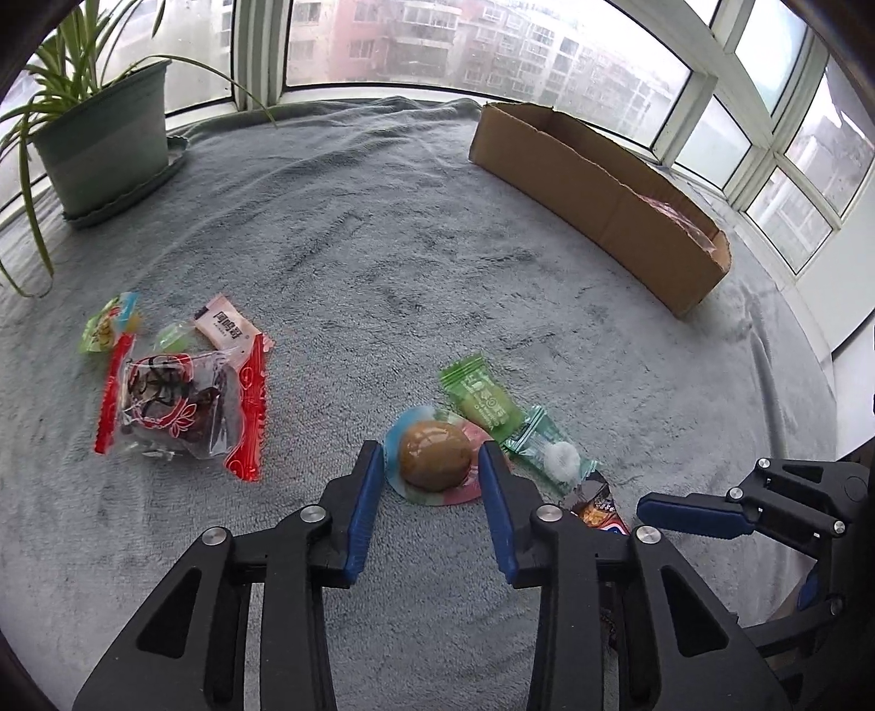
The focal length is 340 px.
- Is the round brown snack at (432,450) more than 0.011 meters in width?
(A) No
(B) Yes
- (B) Yes
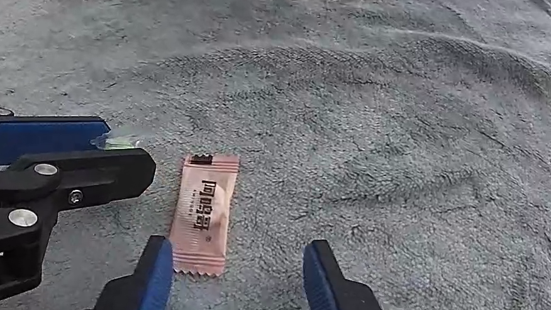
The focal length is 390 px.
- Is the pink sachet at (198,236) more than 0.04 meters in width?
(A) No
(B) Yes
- (A) No
